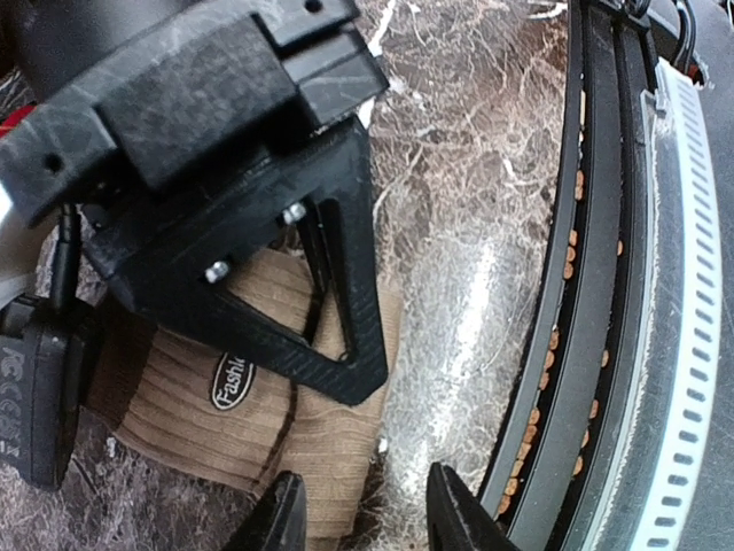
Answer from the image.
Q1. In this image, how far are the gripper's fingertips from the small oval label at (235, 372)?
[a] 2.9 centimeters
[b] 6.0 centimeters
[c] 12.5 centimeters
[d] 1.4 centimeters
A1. b

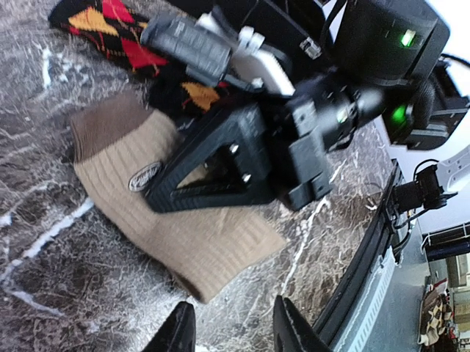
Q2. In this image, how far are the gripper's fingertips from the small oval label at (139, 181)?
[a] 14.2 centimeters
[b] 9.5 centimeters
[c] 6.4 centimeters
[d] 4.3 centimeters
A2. b

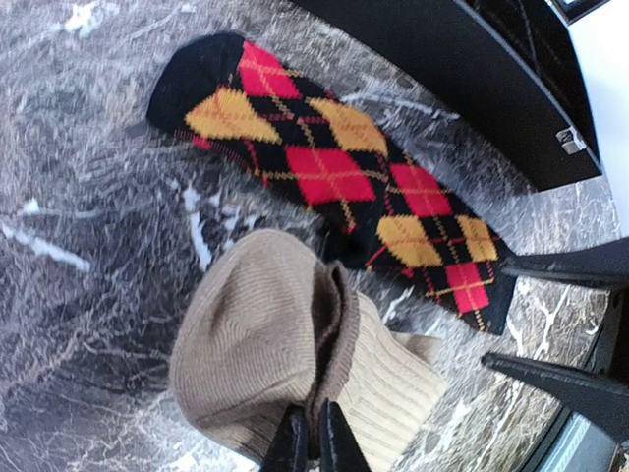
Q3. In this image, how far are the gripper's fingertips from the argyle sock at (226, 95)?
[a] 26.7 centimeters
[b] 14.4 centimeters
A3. b

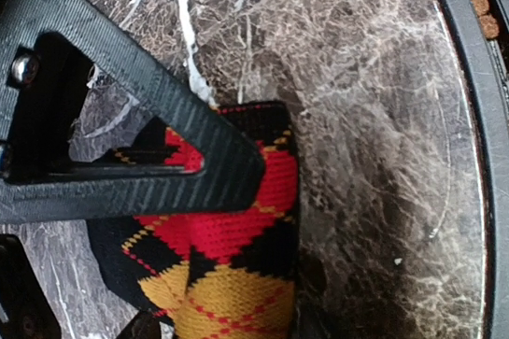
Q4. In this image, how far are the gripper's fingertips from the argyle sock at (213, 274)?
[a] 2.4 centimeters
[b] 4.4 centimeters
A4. a

